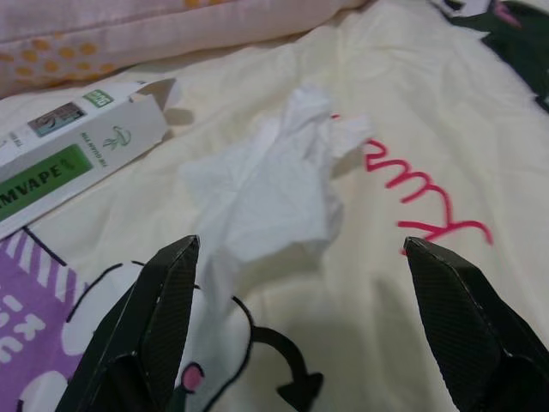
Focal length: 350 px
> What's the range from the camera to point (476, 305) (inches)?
2.9 in
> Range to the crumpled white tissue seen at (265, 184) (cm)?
13.3 cm
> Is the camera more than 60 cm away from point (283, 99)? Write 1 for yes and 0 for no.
0
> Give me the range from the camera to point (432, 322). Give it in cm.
9.3 cm
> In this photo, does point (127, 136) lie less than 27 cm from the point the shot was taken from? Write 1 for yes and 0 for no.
1
